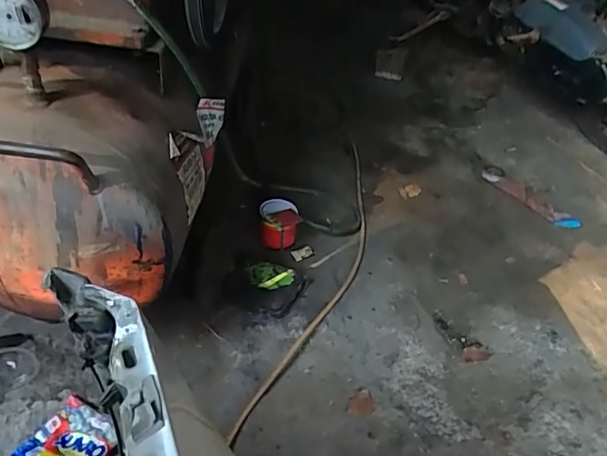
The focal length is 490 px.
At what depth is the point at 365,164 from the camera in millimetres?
1229

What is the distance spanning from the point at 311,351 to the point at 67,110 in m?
0.515

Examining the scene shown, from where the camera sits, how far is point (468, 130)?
1403 mm

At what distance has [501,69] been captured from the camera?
5.521 feet

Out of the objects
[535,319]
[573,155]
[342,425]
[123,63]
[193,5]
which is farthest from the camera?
[573,155]

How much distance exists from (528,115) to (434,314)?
87.1 cm

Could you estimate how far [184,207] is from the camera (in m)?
0.603

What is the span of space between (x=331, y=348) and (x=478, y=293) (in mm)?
307

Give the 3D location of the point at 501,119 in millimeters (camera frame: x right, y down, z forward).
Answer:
(587, -320, 1459)

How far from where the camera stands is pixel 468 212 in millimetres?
1098

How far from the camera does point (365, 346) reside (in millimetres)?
809

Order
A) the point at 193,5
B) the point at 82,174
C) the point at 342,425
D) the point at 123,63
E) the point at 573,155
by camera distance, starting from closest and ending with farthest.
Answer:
the point at 82,174
the point at 193,5
the point at 123,63
the point at 342,425
the point at 573,155

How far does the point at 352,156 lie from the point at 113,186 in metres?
0.809

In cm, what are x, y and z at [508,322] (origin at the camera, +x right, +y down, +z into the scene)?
(36.1, 16.7, 86.9)

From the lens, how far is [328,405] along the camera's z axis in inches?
29.11

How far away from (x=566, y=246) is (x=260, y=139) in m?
0.785

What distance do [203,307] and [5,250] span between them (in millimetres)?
372

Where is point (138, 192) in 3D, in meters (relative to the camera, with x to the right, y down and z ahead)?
(-0.170, -0.037, 0.508)

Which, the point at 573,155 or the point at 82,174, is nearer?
the point at 82,174

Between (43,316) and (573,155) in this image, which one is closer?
(43,316)

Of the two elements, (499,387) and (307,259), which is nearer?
(499,387)

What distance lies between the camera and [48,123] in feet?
1.538

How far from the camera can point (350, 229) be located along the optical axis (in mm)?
1010
